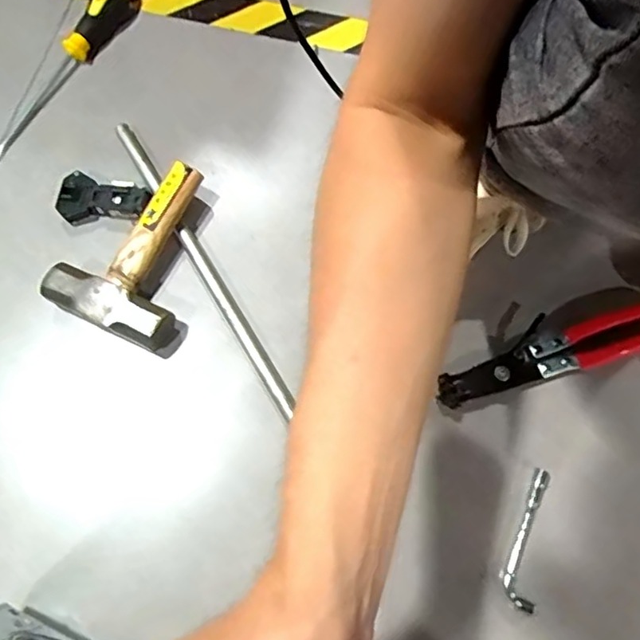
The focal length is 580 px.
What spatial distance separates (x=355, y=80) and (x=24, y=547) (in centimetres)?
43.4

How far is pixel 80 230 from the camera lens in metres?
0.552

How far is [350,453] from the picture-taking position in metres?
0.245

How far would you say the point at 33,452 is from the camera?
19.72 inches

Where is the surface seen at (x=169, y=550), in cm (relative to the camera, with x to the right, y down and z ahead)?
(-12.2, 18.7, 47.4)

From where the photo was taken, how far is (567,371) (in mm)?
508

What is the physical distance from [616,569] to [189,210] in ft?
1.555

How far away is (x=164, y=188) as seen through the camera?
528 millimetres

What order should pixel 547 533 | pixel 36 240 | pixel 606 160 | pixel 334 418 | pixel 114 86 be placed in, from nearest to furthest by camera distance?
pixel 606 160, pixel 334 418, pixel 547 533, pixel 36 240, pixel 114 86

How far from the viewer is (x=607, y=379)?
0.515 metres

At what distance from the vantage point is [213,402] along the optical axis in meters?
0.513

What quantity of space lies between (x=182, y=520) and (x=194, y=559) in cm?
3.2

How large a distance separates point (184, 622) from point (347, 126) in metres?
0.391

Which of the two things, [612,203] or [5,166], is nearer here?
[612,203]

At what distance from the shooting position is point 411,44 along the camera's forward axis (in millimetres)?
250

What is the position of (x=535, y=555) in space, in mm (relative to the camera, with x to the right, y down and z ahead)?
(171, 187, 464)

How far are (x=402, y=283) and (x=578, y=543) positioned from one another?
0.325 meters

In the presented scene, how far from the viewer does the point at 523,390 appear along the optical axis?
0.508 metres

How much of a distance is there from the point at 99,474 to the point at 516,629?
359 millimetres

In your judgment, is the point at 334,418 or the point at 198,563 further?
the point at 198,563

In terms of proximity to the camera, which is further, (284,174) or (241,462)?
(284,174)

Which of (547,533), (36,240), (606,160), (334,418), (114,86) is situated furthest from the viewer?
(114,86)

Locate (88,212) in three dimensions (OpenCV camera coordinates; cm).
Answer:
(-22.0, -10.2, 55.1)
